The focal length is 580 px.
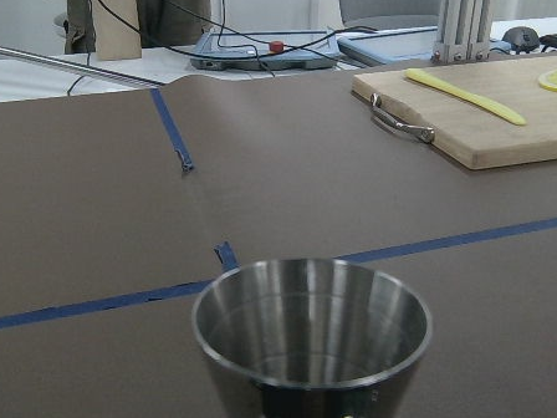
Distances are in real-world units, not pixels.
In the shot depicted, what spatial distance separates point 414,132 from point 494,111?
78 mm

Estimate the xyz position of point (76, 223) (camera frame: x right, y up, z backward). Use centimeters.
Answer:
(-13.8, -1.0, -39.1)

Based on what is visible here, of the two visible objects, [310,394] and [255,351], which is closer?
[310,394]

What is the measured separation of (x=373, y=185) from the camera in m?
0.441

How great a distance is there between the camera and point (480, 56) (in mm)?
736

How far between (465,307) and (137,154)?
0.304 m

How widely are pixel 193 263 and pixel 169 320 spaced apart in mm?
55

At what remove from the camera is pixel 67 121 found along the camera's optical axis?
572 millimetres

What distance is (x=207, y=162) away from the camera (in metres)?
0.480

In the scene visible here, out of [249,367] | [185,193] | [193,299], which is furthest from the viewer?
[185,193]

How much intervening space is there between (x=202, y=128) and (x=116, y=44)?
2.424ft

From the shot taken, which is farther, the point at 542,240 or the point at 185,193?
the point at 185,193

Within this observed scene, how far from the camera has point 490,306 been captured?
1.023 ft

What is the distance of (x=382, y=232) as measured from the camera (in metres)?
0.380

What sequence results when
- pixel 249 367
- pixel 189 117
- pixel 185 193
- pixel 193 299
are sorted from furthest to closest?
pixel 189 117, pixel 185 193, pixel 193 299, pixel 249 367

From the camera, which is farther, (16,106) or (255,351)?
(16,106)

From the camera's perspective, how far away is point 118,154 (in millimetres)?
495

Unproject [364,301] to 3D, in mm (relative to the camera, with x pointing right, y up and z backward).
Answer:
(32, -34, -217)

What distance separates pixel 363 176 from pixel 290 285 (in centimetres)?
24.8

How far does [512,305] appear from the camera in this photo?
0.313 m

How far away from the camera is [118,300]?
1.037 feet

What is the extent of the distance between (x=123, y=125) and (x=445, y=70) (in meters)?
0.364

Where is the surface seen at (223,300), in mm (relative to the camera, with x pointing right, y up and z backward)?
(-20, -33, -209)
